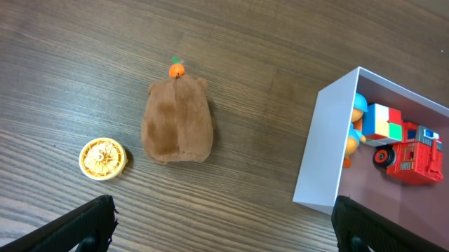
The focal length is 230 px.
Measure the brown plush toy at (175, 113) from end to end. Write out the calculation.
True size: about 9.9 cm
Edge pixels: (174, 78), (178, 160)
Size in pixels = sqrt((178 - 174)^2 + (160 - 78)^2) = 82 px
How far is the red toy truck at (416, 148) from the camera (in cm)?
33.7
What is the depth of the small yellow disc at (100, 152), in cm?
27.9
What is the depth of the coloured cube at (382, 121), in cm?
36.0
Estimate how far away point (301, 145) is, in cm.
35.7
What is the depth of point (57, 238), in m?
0.064
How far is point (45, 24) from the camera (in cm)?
31.6
